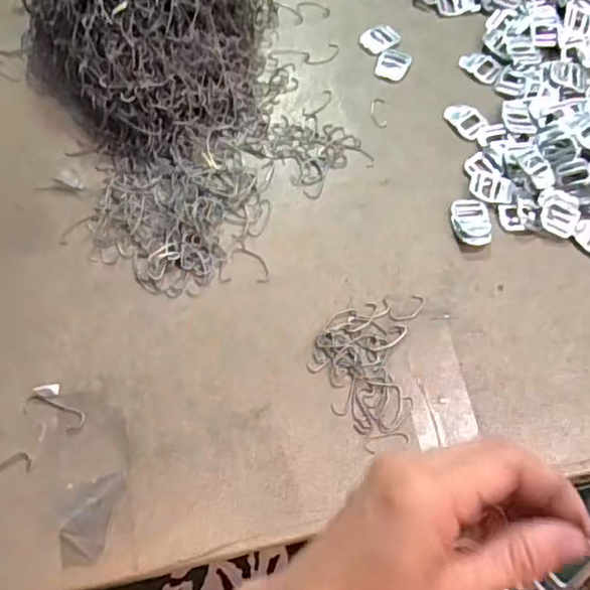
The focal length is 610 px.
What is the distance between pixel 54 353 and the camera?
45.6 cm

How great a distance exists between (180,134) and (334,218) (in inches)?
6.06

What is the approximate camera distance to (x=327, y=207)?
516 mm

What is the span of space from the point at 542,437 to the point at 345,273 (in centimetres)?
18.8

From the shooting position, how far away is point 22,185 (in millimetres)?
518

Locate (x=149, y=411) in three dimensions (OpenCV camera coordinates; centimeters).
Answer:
(-10.5, 8.4, 43.8)

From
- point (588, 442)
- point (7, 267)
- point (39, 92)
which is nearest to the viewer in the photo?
point (588, 442)

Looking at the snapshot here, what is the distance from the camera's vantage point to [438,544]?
21.4 centimetres

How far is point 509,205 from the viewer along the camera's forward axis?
50.9cm

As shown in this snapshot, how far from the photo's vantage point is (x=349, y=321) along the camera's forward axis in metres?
0.469

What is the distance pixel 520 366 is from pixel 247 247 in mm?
232

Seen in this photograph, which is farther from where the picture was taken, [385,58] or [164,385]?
[385,58]

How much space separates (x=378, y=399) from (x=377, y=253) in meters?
0.122

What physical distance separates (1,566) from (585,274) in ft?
1.565

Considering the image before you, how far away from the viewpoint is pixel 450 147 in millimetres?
541

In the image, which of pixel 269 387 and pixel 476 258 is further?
pixel 476 258

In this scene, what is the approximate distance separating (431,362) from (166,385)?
7.78 inches

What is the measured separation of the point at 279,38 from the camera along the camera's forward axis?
599 mm

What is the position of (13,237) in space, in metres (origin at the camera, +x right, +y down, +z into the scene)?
(-0.232, -0.048, 0.500)

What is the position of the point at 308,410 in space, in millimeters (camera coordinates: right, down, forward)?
(10, 84, 441)

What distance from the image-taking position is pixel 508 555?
0.221 metres

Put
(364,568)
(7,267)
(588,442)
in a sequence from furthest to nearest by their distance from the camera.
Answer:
(7,267) > (588,442) > (364,568)

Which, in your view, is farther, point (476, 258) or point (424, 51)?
point (424, 51)
